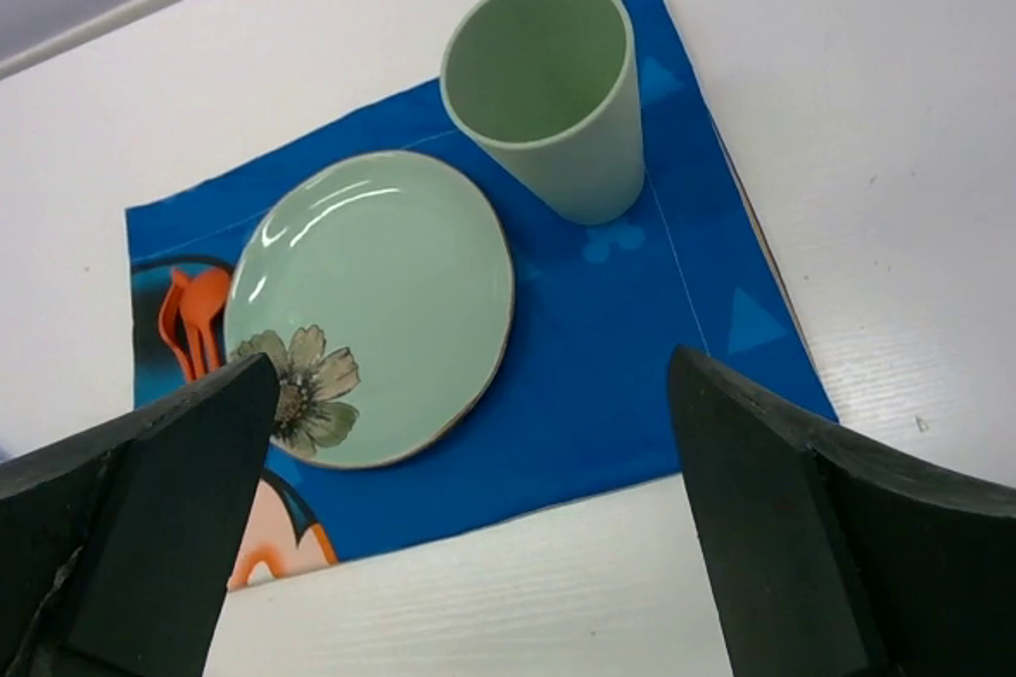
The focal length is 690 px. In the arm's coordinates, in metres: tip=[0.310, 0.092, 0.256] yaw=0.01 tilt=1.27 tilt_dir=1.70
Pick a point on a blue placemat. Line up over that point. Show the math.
Blue placemat: pixel (569, 425)
Spot straight below the gripper: (644, 471)
Gap right in the image ~ -0.038 m
Gap up in the image ~ 0.025 m
Image right, in the arm's axes = (cos(yaw), sin(yaw)) = (cos(0.01), sin(0.01)) = (1.000, 0.010)
Image up, in the arm's axes = (-sin(yaw), cos(yaw)) = (-0.010, 1.000)
Move = gap right * image right + gap up * image up = -0.038 * (1.000, 0.010) + 0.025 * (-0.010, 1.000) = (-0.038, 0.025) m
New position = tip + move = (0.310, 0.092) + (-0.038, 0.025) = (0.272, 0.117) m
Length of the move = sqrt((-0.038)**2 + 0.025**2) = 0.045 m
Lined up before the move (within 0.02 m)? 0.045 >= 0.02, so no
